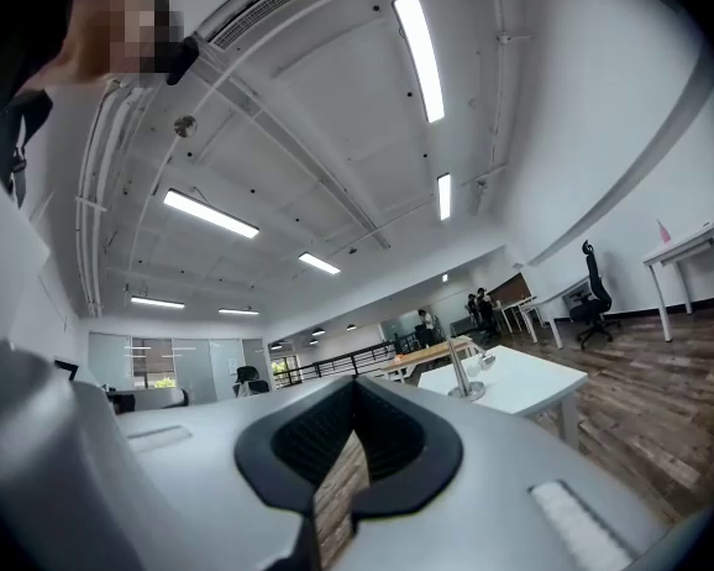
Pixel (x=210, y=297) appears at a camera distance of 15.9 feet.
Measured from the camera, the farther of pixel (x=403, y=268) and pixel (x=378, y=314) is pixel (x=378, y=314).
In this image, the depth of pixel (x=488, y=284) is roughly 16.5 feet.
